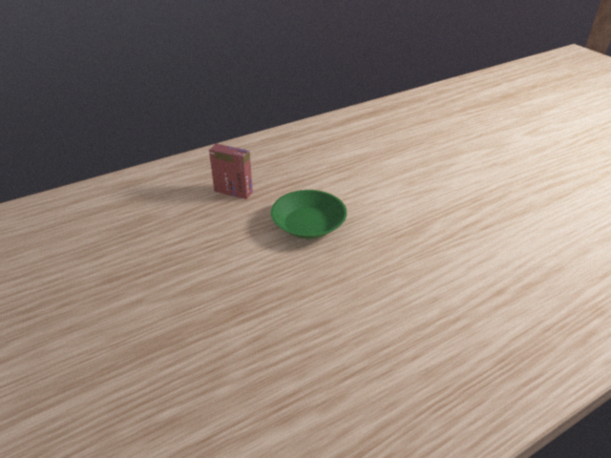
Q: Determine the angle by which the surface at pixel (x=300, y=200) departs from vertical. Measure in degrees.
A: 41
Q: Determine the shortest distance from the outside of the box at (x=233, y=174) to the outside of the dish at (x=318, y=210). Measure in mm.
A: 46
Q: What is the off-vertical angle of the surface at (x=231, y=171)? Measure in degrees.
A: 0
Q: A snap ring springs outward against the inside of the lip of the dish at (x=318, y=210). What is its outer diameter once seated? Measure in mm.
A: 83
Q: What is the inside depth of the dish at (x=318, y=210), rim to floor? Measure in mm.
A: 16
